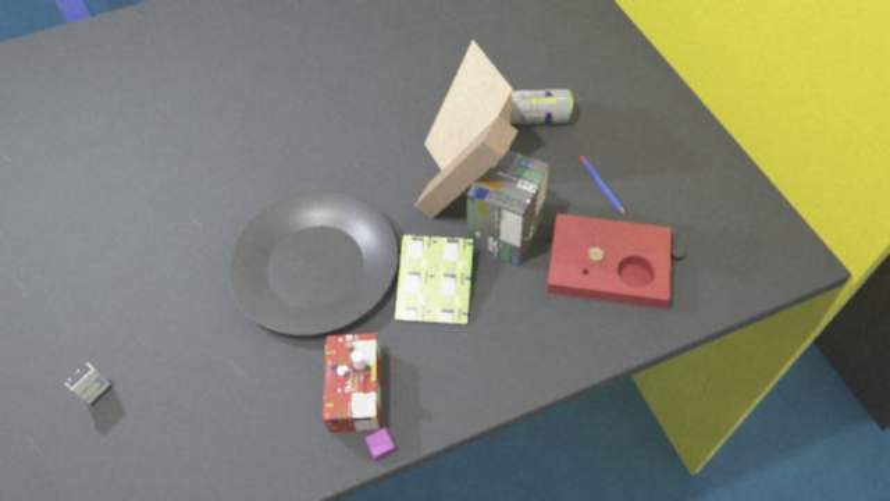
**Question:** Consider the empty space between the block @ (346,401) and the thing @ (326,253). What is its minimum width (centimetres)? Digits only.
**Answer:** 2.1

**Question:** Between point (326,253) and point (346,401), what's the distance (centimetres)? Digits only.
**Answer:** 25.8

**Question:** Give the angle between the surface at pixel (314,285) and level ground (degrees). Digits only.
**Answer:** 0

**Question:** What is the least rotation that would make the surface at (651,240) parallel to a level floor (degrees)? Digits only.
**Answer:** 0

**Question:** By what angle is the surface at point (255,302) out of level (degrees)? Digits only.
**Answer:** 23

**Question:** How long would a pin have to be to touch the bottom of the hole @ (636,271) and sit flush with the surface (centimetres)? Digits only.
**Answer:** 2.4

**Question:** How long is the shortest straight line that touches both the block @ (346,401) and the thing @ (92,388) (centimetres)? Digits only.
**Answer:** 29.4

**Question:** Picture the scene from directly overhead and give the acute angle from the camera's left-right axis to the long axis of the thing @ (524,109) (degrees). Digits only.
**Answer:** 0

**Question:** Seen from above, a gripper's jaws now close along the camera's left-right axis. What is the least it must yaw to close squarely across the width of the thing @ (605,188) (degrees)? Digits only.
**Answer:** 22

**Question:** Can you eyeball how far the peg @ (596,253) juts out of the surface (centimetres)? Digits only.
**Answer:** 1.0

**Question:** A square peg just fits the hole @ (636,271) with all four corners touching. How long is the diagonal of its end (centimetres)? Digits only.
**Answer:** 5.2

